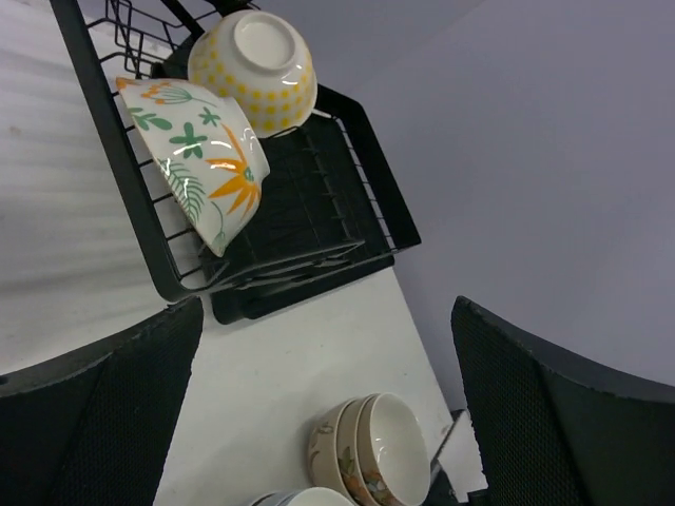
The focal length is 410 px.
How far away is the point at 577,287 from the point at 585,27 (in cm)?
45.4

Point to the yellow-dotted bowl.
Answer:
(253, 65)

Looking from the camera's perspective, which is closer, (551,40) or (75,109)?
(75,109)

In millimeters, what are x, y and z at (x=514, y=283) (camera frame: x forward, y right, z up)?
(801, 332, -52)

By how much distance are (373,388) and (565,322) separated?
1.317ft

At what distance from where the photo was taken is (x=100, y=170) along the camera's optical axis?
0.387m

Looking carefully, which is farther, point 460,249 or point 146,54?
point 460,249

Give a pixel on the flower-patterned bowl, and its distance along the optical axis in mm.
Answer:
(195,158), 215 mm

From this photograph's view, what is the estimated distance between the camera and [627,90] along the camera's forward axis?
68.2 centimetres

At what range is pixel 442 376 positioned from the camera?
2.890 ft

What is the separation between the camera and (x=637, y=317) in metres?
0.708

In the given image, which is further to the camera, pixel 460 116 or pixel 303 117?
pixel 460 116

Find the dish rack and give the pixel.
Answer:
(306, 211)

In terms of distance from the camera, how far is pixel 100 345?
0.334ft

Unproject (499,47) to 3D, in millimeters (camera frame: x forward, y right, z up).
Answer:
(770, 293, 394)

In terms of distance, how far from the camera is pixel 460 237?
2.757 ft

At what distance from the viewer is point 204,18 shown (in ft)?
1.295

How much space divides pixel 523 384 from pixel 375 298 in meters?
0.663

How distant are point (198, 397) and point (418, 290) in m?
0.587

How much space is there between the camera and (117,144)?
0.224 meters
